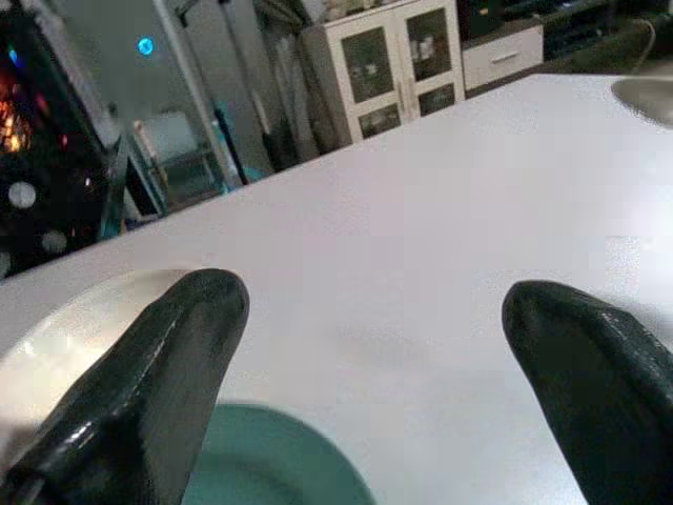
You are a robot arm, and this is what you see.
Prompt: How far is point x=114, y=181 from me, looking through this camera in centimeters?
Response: 98.5cm

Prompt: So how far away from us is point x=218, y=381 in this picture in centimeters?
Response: 9.1cm

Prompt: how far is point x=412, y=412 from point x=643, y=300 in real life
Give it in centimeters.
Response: 16.6cm

